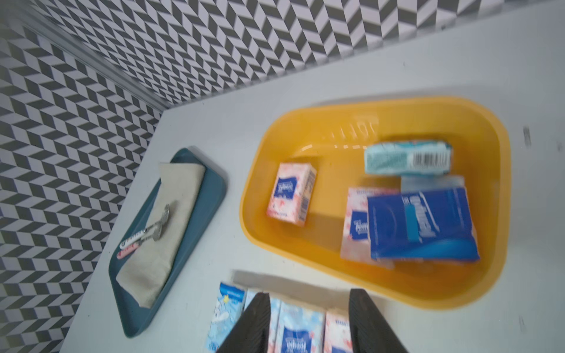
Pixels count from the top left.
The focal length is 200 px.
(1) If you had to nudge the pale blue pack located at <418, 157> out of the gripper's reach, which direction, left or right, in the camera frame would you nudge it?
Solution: right
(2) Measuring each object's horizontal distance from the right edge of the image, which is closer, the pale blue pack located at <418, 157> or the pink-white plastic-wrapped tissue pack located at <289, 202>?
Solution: the pale blue pack
